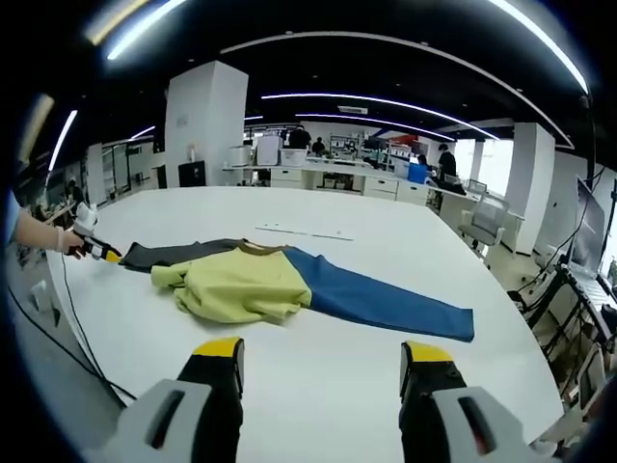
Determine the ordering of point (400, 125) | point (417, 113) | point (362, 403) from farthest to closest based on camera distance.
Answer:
1. point (400, 125)
2. point (417, 113)
3. point (362, 403)

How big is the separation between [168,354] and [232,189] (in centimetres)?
108.4

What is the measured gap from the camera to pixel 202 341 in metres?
0.235

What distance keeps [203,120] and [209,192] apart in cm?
195.7

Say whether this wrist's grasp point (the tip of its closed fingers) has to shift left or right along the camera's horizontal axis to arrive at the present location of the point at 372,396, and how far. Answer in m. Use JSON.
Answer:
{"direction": "right", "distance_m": 0.051}

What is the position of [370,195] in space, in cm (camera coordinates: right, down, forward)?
(61.0, -63.2, 230.7)

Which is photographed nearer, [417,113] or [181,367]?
[181,367]

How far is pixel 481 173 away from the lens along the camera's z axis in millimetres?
4148

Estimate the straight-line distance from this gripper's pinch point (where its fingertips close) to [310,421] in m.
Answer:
0.134

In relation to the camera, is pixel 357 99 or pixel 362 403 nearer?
pixel 362 403

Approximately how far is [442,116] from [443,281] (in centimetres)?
559.9

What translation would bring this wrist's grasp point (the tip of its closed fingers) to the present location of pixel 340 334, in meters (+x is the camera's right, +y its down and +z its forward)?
(0.020, 0.070, 0.150)

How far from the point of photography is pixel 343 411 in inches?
6.74

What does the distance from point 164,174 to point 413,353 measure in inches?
147.09

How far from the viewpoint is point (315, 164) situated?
9.310ft

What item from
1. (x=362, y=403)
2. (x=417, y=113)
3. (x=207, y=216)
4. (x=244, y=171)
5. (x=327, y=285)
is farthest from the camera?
(x=417, y=113)

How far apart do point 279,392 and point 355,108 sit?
6496 millimetres

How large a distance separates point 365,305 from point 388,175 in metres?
2.611

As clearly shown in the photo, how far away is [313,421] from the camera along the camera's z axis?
0.159 meters

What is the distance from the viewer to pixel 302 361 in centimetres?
23.2

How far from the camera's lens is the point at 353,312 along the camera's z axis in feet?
1.011

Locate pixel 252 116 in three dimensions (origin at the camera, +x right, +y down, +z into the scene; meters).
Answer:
(-2.118, -4.171, 5.165)

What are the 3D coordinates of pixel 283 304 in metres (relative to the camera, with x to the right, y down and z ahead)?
(-0.055, 0.087, 0.306)

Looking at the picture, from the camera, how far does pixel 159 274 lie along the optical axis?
0.293 metres

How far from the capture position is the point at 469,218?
2.091m

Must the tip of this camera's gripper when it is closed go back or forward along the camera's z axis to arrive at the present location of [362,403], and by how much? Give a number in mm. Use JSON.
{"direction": "forward", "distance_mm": 52}

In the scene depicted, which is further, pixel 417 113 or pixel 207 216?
pixel 417 113
